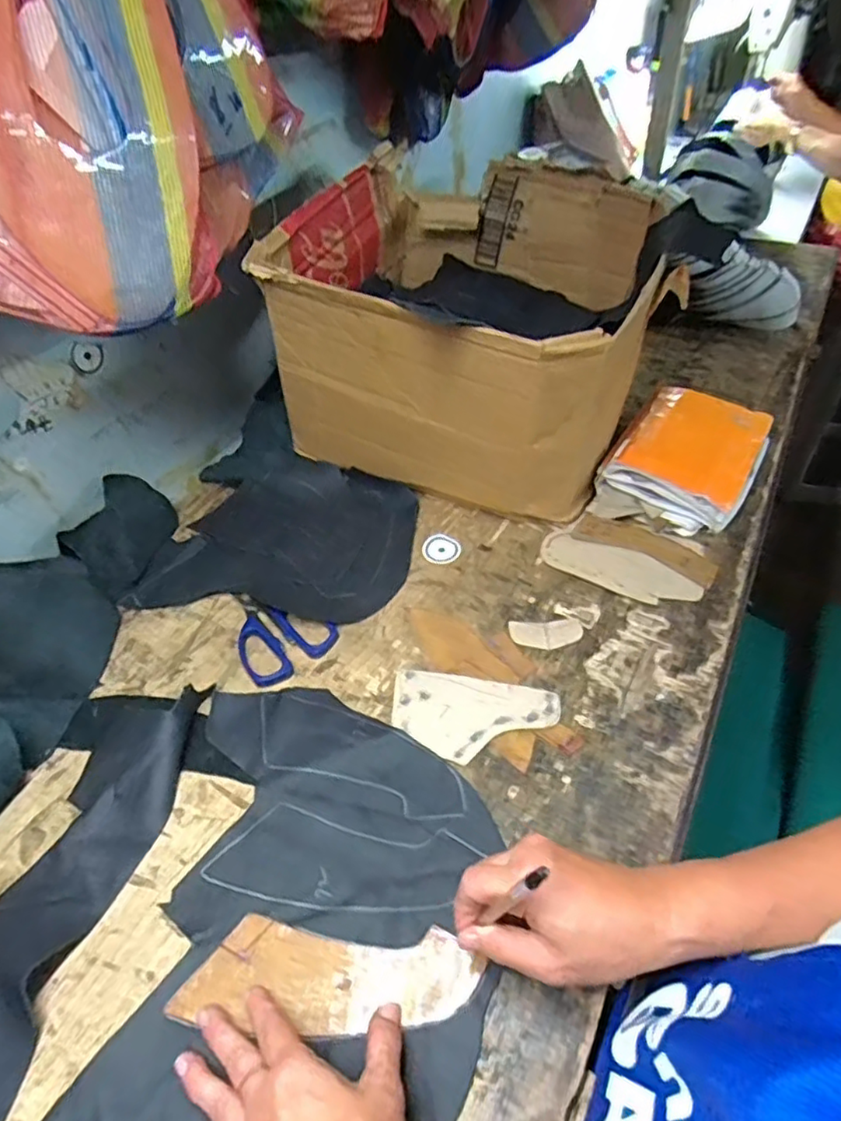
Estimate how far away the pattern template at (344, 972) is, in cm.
38.0
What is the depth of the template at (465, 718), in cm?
50.3
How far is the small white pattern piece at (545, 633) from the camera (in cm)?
55.9
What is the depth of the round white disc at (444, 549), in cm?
65.1
